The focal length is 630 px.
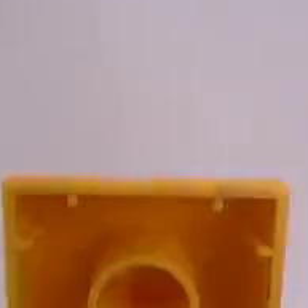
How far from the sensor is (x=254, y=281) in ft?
0.24

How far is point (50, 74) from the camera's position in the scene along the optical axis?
0.37 meters

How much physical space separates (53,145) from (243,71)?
4.88 inches

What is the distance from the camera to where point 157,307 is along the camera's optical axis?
7.7cm

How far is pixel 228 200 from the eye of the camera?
0.234ft

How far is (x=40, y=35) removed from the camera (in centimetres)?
38.2

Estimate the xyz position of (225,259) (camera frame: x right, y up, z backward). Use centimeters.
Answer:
(0.9, -1.3, -7.5)

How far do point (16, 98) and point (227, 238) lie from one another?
30.6 centimetres

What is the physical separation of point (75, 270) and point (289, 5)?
0.36 m

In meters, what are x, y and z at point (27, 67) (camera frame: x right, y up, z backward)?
(-0.075, 0.051, -0.372)

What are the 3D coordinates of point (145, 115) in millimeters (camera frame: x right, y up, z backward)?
(-5, 22, -367)

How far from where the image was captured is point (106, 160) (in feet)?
1.16

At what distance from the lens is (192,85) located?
0.38 meters

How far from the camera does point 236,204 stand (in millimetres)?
72

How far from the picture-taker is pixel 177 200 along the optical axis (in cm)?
7.2
